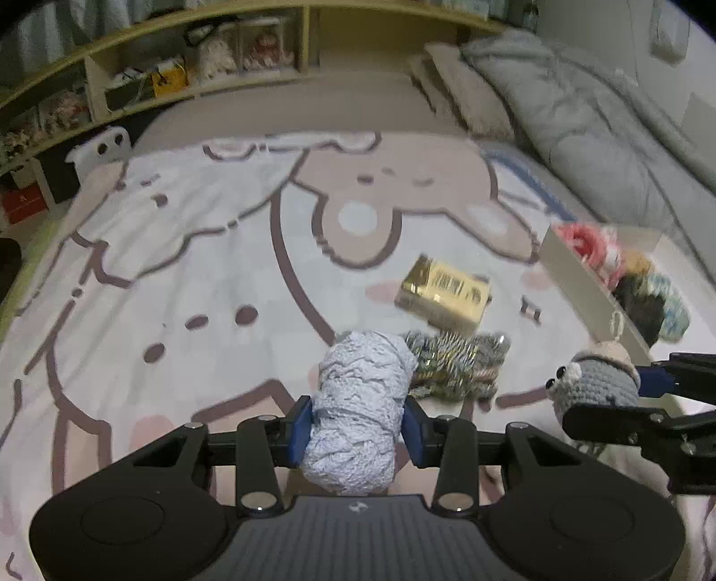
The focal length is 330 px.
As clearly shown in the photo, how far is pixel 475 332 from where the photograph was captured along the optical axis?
27.9 centimetres

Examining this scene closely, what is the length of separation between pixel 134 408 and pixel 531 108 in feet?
2.803

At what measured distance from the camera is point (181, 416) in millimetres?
196

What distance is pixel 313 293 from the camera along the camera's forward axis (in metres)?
0.285

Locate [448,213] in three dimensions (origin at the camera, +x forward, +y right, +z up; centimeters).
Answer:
(39.0, 11.5, 14.0)

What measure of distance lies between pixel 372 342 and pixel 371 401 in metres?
0.029

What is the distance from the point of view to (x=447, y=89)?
2.256 ft

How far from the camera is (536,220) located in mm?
398

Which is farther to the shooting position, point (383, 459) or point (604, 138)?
point (604, 138)

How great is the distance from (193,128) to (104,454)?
67.7 centimetres

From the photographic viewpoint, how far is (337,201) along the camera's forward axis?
380 millimetres

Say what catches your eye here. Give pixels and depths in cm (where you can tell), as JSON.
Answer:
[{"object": "yellow box", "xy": [443, 295], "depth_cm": 26.9}, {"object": "silver-gold twisted cord", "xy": [457, 369]}, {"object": "rug", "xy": [179, 268], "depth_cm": 28.7}]

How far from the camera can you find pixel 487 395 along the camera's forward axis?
229 mm

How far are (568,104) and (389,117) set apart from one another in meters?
0.438

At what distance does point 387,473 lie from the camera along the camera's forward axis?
0.387 ft

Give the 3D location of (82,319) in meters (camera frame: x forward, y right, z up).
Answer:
(0.232, -0.255, 0.005)

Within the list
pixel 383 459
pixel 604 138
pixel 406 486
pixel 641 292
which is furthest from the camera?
pixel 604 138

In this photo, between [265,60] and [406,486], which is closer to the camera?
[406,486]
